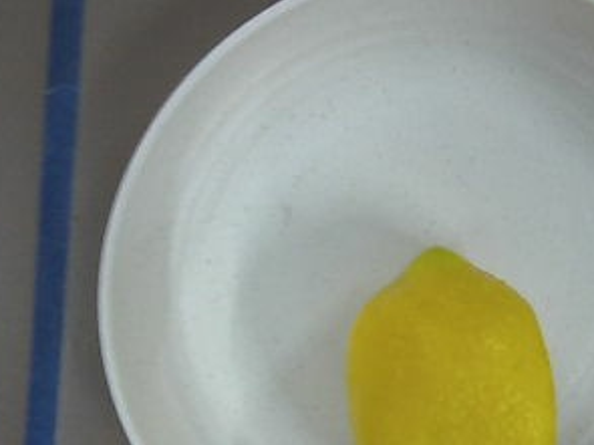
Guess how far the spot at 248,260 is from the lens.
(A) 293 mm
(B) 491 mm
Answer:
A
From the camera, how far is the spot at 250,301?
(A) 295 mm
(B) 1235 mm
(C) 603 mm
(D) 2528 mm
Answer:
A
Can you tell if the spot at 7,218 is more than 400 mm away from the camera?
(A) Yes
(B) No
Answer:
B
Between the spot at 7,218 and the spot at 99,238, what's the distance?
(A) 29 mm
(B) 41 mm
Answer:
A
